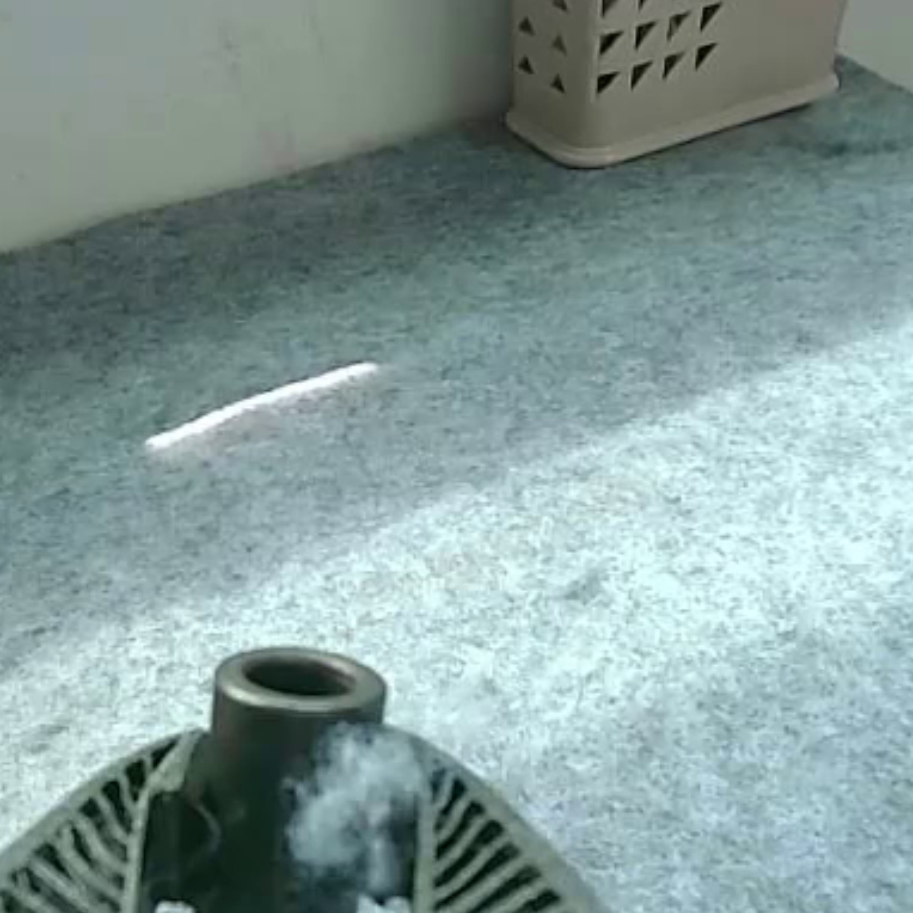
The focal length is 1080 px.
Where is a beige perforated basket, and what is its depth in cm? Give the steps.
Position in the image: (677, 51)
Edge pixels: (512, 72), (832, 72)
Size in pixels = 832 - 512 = 320 px
Actual size ≈ 14.1 cm
Depth = focal length × actual size / size in pixels = 1080 × 14.1 / 320 = 47.6 cm
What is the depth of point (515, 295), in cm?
39.2
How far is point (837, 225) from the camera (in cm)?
40.7
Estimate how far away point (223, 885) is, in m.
0.111
